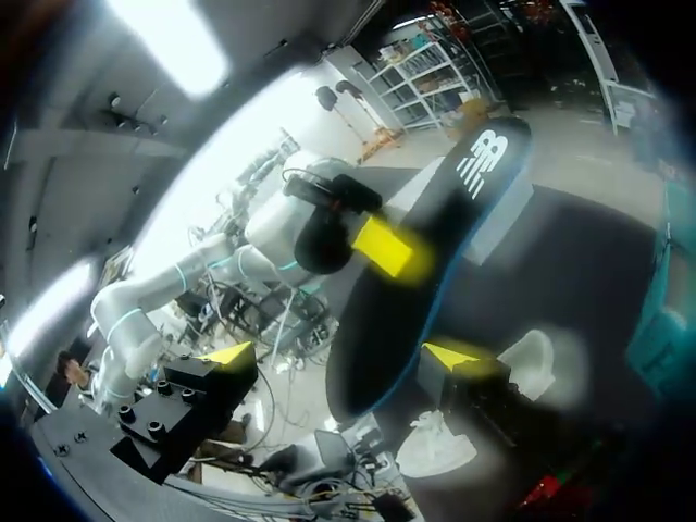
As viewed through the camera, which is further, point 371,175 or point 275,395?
point 275,395

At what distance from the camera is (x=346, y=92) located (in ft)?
12.53

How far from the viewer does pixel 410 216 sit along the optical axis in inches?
5.76

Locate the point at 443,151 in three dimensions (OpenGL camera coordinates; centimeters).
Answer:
(143.1, 156.6, -271.6)

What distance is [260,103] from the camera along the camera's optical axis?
3441 mm

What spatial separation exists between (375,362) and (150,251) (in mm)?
5327

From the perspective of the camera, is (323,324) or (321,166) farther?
(323,324)

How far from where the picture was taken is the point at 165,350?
3.40m

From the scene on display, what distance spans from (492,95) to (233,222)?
12.366 ft

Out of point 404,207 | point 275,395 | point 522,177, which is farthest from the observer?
point 275,395

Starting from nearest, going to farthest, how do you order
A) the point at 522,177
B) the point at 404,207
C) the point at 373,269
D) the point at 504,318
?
the point at 373,269, the point at 504,318, the point at 522,177, the point at 404,207

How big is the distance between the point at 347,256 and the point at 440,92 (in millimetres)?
4229

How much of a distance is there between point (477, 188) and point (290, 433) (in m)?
1.84

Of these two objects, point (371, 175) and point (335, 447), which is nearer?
point (335, 447)

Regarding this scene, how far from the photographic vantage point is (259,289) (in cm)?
210.9

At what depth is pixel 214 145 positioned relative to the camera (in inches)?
135.51

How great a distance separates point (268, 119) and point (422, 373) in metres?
4.74

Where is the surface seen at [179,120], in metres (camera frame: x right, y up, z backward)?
(-2.889, 2.573, -2.749)

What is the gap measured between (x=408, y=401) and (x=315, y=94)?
16.358 ft

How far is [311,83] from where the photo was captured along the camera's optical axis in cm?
356.7

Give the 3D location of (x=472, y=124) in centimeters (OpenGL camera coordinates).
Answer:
(177.8, 187.8, -230.6)

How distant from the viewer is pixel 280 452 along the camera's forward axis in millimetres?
771

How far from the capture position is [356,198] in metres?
0.21
